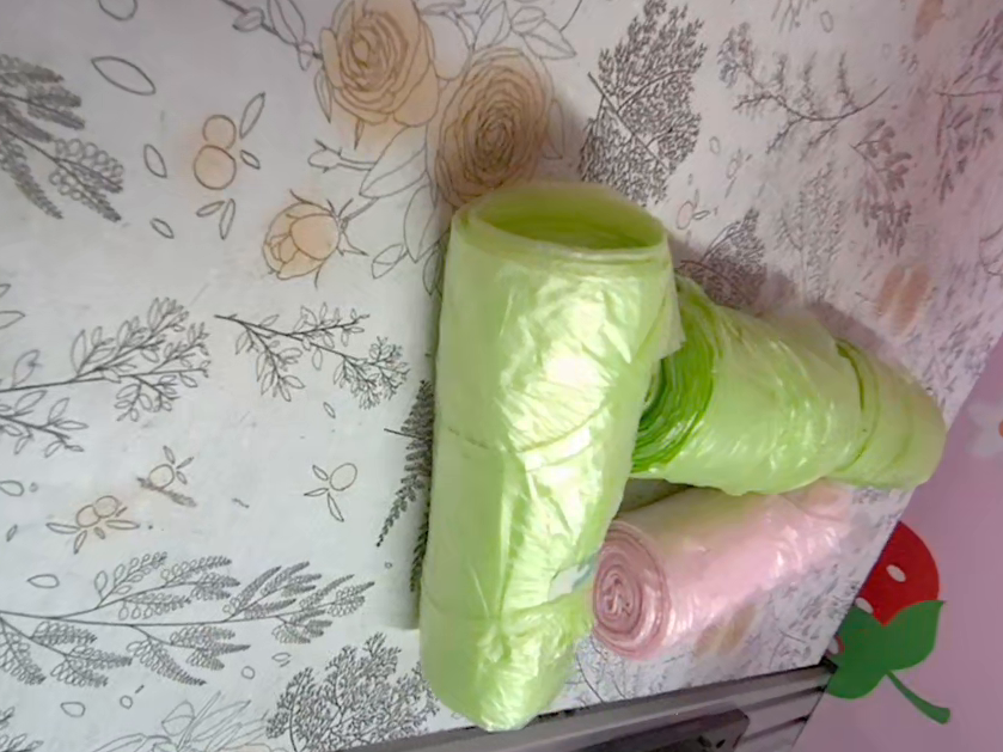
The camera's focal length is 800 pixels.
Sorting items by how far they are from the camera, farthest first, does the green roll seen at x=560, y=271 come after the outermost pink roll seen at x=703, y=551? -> yes
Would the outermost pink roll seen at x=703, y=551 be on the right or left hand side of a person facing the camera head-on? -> left
